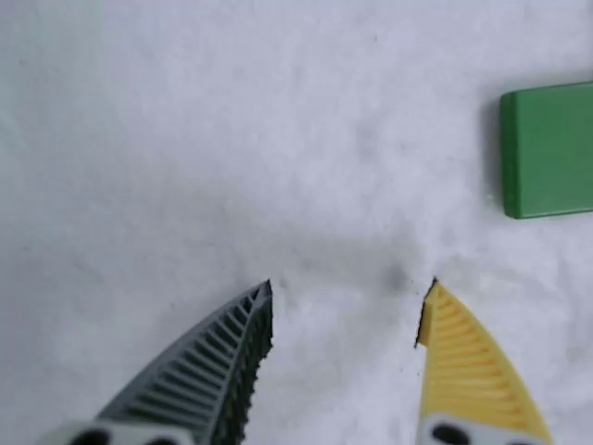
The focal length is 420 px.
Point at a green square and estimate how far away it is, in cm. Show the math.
Pixel: (547, 149)
Edges: (546, 86), (546, 215)
Span in the image = 215 - 86 = 129 px
Real span ≈ 3.5 cm
Depth = focal length × real span / span in the image = 420 × 3.5 / 129 = 11.4 cm
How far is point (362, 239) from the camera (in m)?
0.131
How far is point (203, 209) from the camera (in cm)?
13.1
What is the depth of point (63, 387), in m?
0.144
